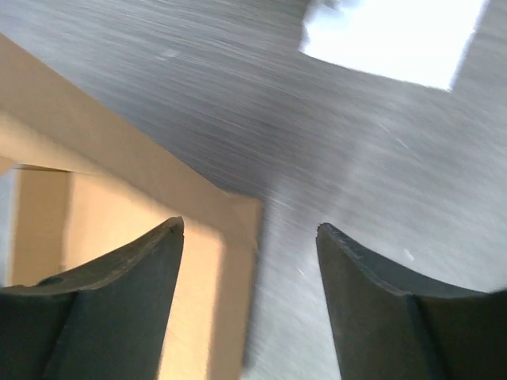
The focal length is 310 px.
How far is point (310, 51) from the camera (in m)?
0.280
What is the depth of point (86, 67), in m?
0.377
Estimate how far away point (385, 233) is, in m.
0.258
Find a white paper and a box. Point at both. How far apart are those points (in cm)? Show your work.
White paper: at (414, 41), depth ≈ 24.8 cm
Box: at (93, 182), depth ≈ 36.4 cm
Offset across the image ≈ 33.8 cm
Depth offset = 36.4 - 24.8 = 11.6 cm
Straight-line distance = √(offset across the image² + depth offset²) = √(33.8² + 11.6²) = 35.7 cm
